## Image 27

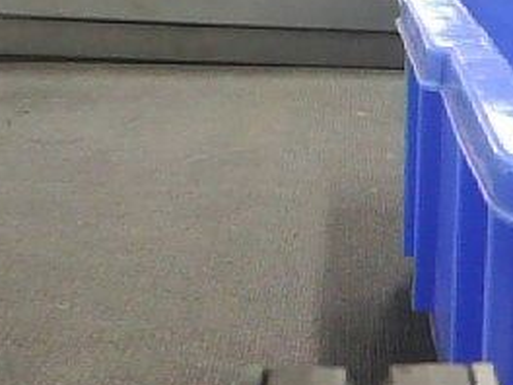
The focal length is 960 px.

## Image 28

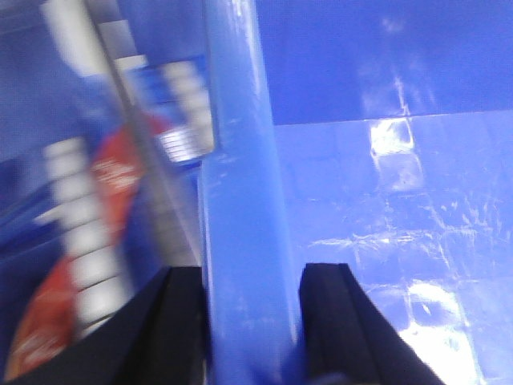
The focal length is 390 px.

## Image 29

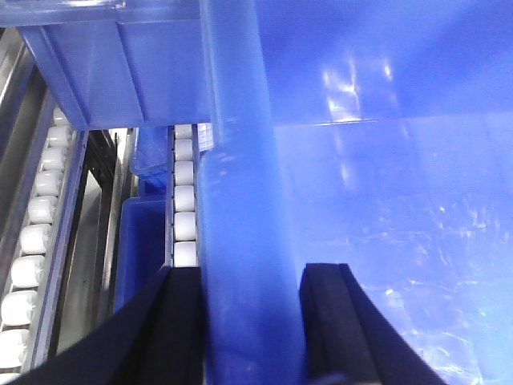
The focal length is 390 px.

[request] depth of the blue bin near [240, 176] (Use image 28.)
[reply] 0.106 metres
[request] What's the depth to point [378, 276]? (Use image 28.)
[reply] 0.279 metres
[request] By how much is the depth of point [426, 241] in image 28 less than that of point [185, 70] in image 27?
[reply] 0.703 metres
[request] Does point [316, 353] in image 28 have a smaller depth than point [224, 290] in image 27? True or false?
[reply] true
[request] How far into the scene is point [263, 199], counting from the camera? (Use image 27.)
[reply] 0.656 metres
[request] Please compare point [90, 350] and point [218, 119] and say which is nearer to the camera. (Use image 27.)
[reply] point [90, 350]
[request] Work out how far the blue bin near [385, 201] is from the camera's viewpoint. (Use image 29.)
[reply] 0.299 metres
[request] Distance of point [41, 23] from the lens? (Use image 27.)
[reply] 1.000 metres
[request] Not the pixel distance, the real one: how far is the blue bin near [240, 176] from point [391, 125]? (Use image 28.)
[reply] 0.250 metres
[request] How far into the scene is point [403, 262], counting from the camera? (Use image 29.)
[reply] 0.281 metres
